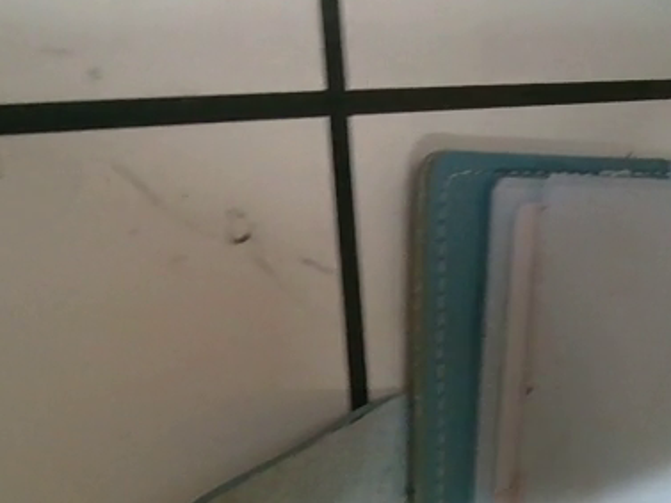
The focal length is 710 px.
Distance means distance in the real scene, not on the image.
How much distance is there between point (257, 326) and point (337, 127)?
3.4 centimetres

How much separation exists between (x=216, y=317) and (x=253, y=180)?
2.1cm

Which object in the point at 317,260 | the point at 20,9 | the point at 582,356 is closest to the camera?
the point at 20,9

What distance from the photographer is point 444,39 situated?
121 millimetres

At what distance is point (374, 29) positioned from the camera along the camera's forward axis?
4.51 inches

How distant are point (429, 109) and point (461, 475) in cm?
6.3

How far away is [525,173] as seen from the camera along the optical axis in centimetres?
12.7

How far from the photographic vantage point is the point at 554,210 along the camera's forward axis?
13.0 centimetres

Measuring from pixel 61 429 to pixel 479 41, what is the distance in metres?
0.092

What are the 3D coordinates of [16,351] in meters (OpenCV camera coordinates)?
(-0.043, 0.013, 0.092)

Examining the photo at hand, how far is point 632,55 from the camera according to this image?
5.60 inches

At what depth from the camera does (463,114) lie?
124 millimetres

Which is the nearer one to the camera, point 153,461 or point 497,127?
point 153,461

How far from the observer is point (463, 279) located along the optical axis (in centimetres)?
11.9

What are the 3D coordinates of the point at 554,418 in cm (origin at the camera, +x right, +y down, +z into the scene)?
(4.1, 3.1, 13.1)

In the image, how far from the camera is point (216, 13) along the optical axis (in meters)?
0.102

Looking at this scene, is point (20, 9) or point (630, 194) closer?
point (20, 9)

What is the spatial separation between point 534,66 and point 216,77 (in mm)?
60

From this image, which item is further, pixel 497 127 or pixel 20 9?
pixel 497 127

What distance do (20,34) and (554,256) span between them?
0.094 metres

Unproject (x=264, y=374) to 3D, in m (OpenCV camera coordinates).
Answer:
(-0.011, 0.019, 0.109)

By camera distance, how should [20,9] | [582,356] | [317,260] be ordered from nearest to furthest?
[20,9]
[317,260]
[582,356]

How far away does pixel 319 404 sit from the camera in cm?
11.4
